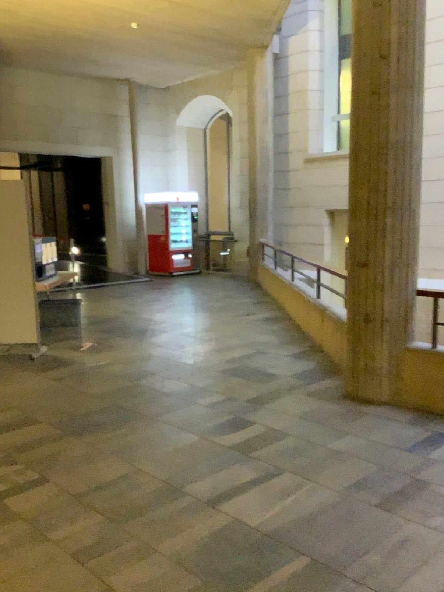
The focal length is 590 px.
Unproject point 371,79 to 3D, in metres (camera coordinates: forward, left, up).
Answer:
(4.35, -1.09, 1.58)

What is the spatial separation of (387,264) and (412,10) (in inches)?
72.6

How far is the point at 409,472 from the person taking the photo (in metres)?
3.44

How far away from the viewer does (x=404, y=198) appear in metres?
4.44

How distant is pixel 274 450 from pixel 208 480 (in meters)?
0.59

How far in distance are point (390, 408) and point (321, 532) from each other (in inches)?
76.2

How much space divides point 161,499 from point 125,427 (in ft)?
3.74

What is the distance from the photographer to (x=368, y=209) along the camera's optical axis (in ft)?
14.8

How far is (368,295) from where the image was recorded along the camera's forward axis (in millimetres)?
4612

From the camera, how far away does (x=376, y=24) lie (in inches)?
169

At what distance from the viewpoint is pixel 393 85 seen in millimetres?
4371

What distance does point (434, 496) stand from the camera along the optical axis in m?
3.14

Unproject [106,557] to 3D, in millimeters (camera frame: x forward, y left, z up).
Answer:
(2660, 525, -1188)

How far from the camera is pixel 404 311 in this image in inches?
180

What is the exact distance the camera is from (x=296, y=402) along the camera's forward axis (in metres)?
4.69

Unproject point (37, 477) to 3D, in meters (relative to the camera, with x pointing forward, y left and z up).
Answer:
(3.48, 1.10, -1.08)

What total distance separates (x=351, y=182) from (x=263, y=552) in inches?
113
